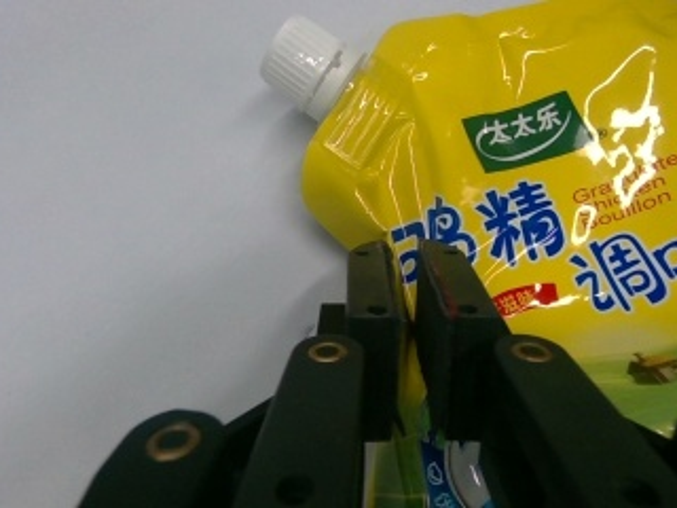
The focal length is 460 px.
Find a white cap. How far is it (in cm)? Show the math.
Location: (309, 66)
Edge pixels: (273, 43), (342, 89)
Apparent span = sqrt((342 - 273)^2 + (89 - 43)^2) = 83 px
Real span: about 2.1 cm
Distance from the camera = focal length * real span / apparent span = 460 * 2.1 / 83 = 11.6 cm
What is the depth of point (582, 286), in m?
0.11
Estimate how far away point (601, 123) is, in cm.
12.8
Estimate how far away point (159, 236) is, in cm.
12.1
